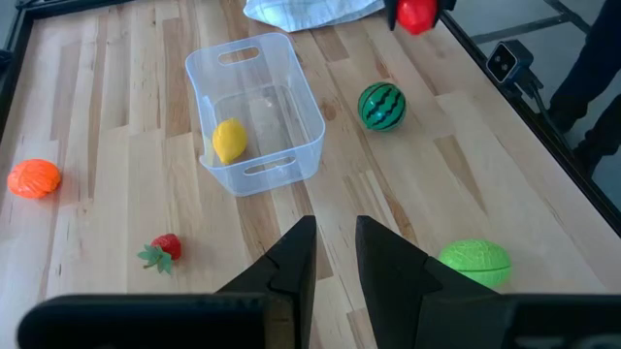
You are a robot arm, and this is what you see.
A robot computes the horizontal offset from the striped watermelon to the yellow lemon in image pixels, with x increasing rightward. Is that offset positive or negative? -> negative
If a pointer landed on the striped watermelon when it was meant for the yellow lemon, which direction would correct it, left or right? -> left
